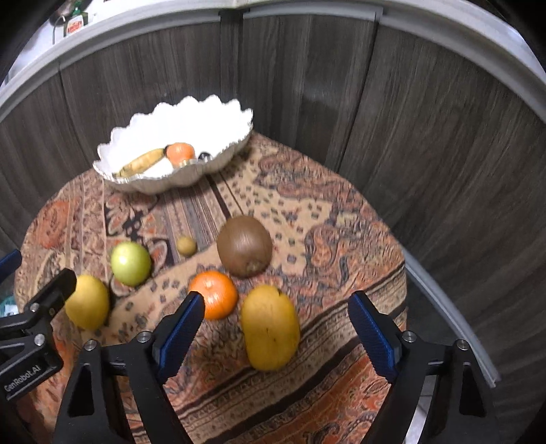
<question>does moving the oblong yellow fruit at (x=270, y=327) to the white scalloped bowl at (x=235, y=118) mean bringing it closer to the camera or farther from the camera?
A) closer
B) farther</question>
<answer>B</answer>
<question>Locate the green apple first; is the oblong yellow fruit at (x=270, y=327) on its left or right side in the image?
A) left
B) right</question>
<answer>B</answer>
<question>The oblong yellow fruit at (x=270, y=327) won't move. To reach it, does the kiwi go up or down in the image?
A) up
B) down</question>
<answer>B</answer>
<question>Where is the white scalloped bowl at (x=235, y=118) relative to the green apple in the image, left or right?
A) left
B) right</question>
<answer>B</answer>
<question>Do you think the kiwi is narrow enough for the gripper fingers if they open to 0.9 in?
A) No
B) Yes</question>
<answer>A</answer>
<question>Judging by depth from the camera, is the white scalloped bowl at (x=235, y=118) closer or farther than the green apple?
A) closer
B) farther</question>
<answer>B</answer>
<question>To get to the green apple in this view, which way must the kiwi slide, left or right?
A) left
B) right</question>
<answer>A</answer>
